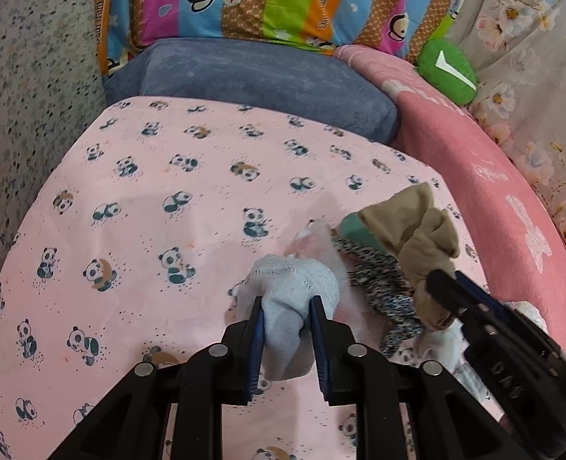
Behind the surface at (92, 319), at a greater camera distance, sits the surface at (127, 182), by 3.4 inches.
Of the surface at (325, 367) and the surface at (106, 78), nearest the camera position is the surface at (325, 367).
Weighing the surface at (403, 103) against the surface at (431, 219) for camera distance, the nearer is the surface at (431, 219).
The straight-line distance between the surface at (106, 78) and the surface at (92, 319) is 31.0 inches.
The Euclidean distance from the surface at (325, 367) to the surface at (403, 103) measures 31.1 inches.
In camera coordinates, the surface at (151, 157) has a depth of 10.7 inches.
The vector from the surface at (431, 219) to the surface at (127, 182) has a length of 11.8 inches.
